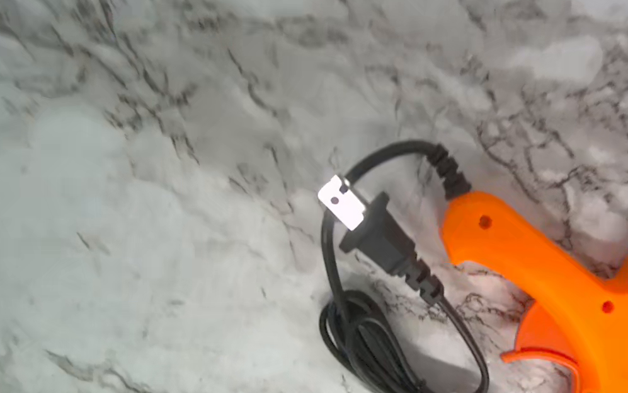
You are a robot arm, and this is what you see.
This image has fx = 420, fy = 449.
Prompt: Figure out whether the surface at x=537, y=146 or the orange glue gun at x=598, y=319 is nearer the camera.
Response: the orange glue gun at x=598, y=319

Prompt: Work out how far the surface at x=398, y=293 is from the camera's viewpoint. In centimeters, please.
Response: 17.9 cm

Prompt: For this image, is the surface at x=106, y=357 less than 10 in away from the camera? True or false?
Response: true

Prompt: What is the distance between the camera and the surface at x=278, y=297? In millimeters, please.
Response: 191 mm

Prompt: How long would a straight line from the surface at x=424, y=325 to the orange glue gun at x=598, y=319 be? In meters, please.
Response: 0.072 m

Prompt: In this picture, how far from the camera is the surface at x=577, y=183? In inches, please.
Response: 6.3 in

